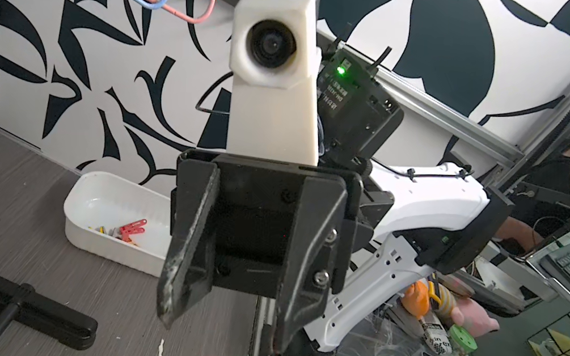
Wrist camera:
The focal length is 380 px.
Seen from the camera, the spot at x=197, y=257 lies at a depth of 18 centimeters.
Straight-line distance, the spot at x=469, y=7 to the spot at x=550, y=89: 20 centimeters.
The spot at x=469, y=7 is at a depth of 69 centimeters.
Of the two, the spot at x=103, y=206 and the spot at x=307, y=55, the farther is the spot at x=103, y=206.
